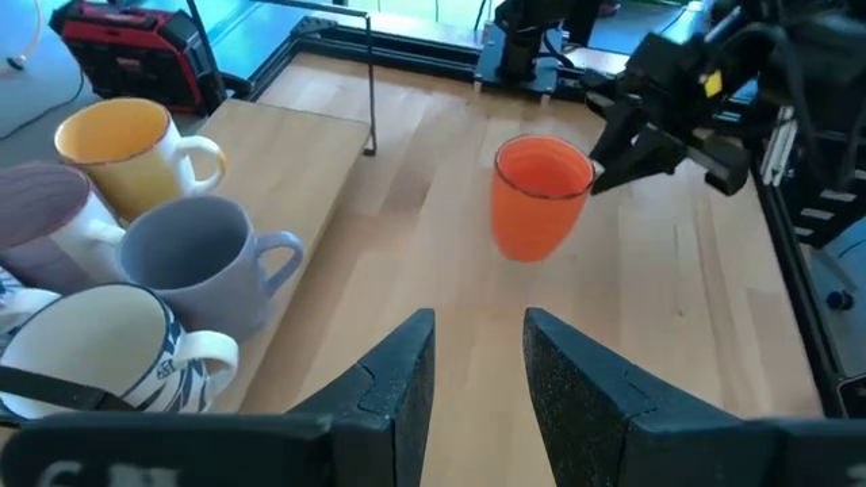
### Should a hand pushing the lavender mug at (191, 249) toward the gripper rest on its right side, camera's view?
no

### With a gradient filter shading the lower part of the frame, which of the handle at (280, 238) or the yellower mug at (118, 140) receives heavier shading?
the handle

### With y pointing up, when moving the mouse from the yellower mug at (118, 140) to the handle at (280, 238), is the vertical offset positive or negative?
negative

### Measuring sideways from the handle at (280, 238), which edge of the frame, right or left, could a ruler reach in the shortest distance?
left

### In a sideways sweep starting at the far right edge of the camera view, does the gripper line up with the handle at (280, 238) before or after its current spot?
after

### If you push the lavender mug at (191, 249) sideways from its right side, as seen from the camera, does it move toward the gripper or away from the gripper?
away from the gripper

